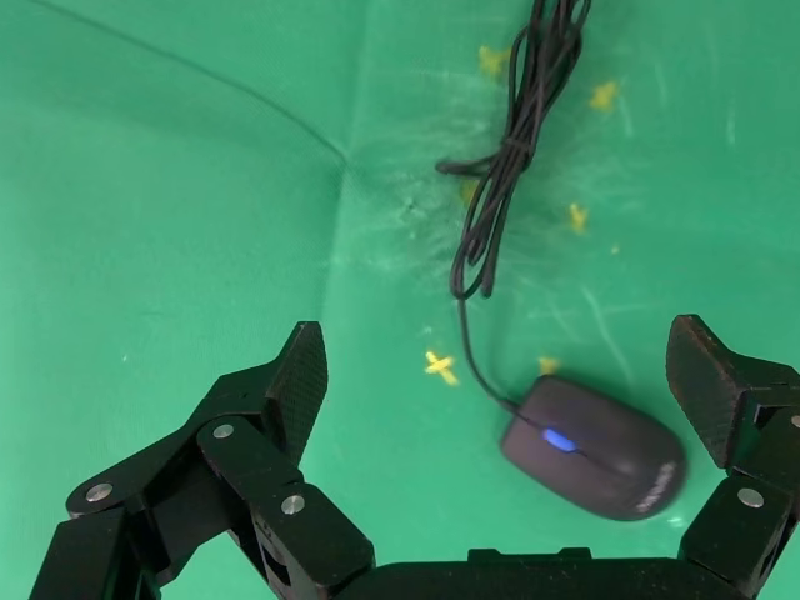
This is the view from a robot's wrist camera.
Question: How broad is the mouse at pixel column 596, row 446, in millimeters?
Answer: 62 mm.

